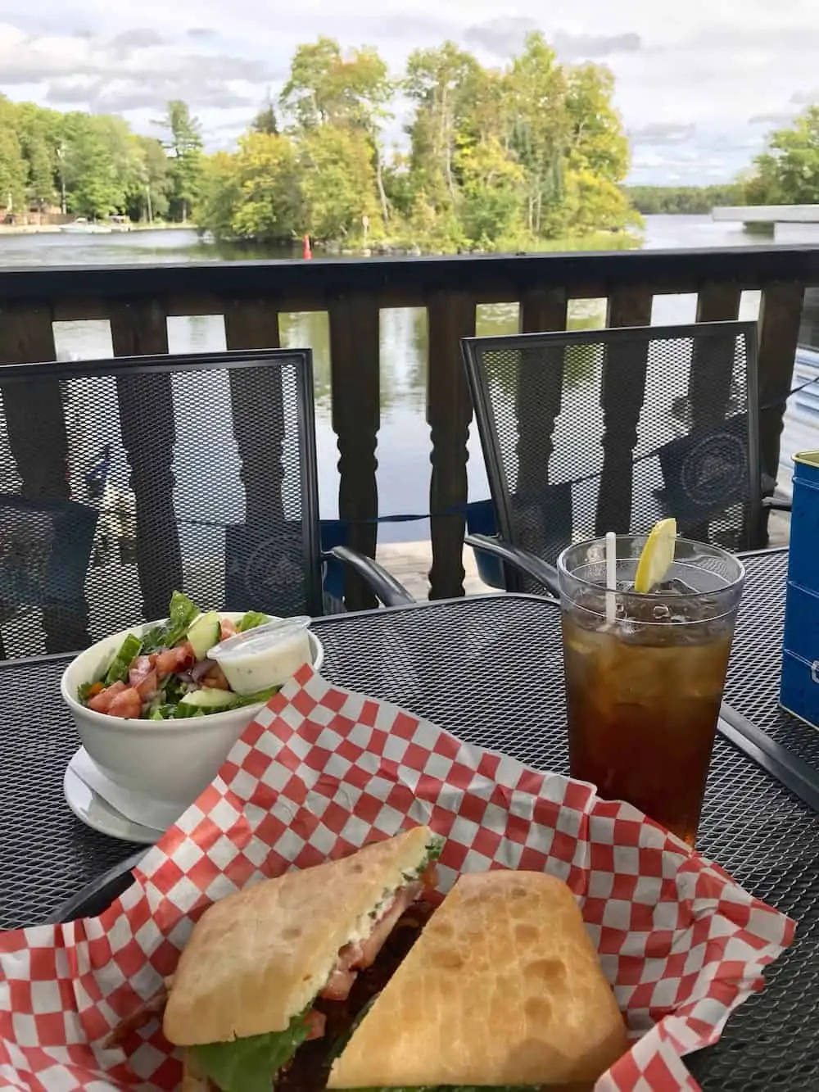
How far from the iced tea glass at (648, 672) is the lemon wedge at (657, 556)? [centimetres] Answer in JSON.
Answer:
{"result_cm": 6.0}
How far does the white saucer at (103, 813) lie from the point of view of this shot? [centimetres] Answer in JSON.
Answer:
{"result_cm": 73.6}
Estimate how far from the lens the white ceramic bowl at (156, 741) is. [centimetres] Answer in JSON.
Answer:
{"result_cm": 70.1}
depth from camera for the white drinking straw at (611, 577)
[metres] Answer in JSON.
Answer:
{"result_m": 0.707}
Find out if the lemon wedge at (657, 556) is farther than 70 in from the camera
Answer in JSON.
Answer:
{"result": false}
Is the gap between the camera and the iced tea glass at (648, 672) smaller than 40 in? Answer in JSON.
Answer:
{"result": true}
